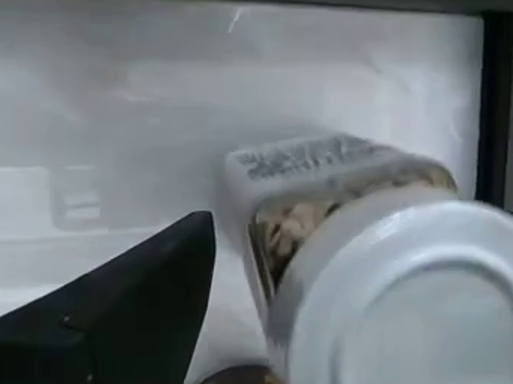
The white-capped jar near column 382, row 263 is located 0.025 m from the end effector's fingertips.
